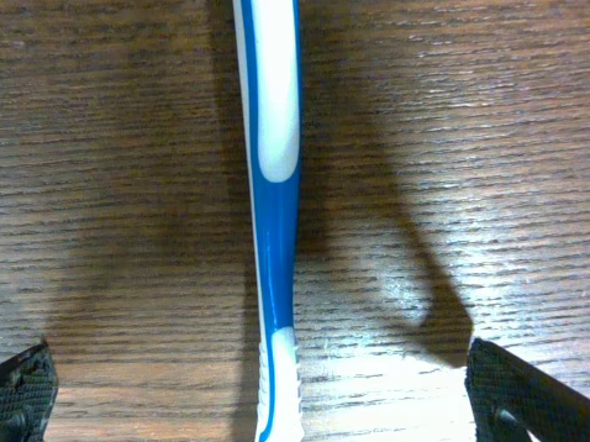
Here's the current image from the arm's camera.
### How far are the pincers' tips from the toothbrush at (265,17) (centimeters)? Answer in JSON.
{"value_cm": 7.4}

